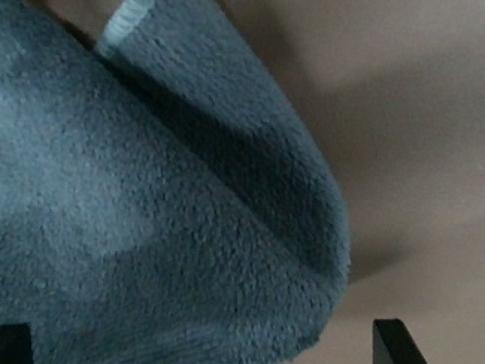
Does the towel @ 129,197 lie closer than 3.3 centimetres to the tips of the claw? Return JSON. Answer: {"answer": false}
